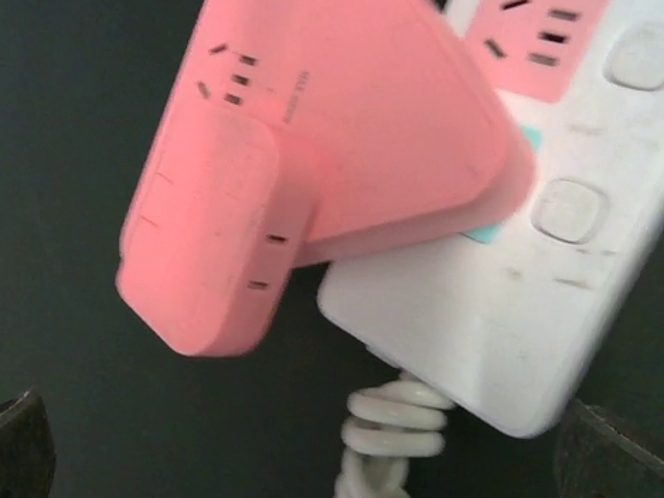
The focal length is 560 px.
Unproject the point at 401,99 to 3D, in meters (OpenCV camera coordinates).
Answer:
(0.017, -0.038, 0.141)

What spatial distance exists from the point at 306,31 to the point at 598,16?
7.8 centimetres

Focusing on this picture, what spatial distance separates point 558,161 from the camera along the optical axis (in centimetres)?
14.9

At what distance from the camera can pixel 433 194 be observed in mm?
134

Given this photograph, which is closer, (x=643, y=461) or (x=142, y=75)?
(x=643, y=461)

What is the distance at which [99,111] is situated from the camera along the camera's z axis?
306 mm

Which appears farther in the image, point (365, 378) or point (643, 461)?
point (365, 378)

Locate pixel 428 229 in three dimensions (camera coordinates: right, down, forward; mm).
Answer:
(25, -5, 145)

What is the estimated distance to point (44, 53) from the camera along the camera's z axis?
1.122 feet

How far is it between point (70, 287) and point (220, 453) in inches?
5.40

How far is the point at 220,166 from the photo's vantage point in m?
0.144

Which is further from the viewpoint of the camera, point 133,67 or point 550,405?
point 133,67

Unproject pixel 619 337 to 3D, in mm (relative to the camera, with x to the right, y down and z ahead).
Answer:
(83, 26, 165)

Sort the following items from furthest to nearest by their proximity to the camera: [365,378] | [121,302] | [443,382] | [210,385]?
[121,302]
[210,385]
[365,378]
[443,382]

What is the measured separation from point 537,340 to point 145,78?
236 millimetres

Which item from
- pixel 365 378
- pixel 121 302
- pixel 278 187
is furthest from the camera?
pixel 121 302

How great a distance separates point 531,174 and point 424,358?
0.059 m

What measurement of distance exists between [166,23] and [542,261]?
0.228 meters

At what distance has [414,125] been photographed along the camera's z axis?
13.9 cm

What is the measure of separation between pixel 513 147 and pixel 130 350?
215 mm

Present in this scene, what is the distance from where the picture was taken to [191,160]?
0.501 feet

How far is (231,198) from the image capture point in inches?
5.47

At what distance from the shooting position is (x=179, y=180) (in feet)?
0.509
